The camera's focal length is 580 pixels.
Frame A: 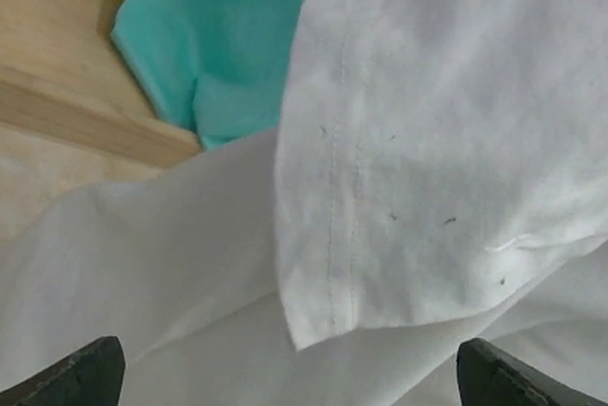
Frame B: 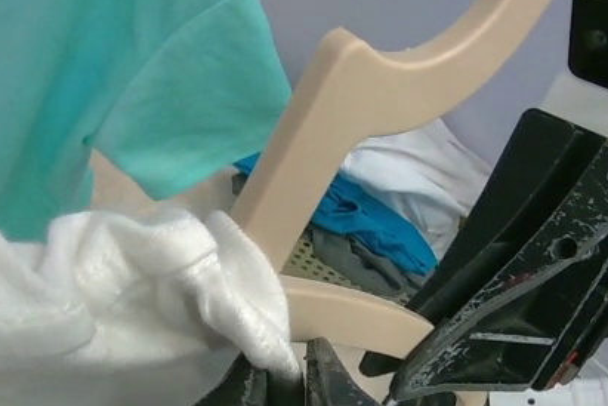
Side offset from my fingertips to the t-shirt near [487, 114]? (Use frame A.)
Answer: right: 5.3 centimetres
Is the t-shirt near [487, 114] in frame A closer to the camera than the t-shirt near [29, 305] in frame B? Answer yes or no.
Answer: no
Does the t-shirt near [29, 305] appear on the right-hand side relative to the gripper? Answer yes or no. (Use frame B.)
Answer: no
